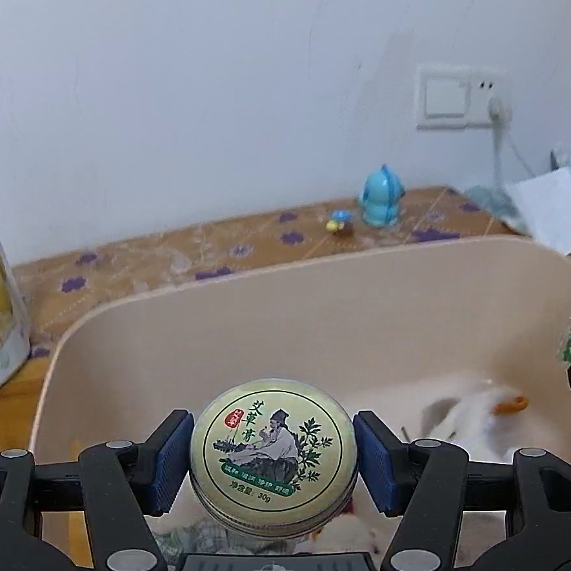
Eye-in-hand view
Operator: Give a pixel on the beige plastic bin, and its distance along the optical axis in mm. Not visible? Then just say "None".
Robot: (340, 297), 279 millimeters
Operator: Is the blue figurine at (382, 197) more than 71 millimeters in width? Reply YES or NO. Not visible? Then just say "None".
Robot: NO
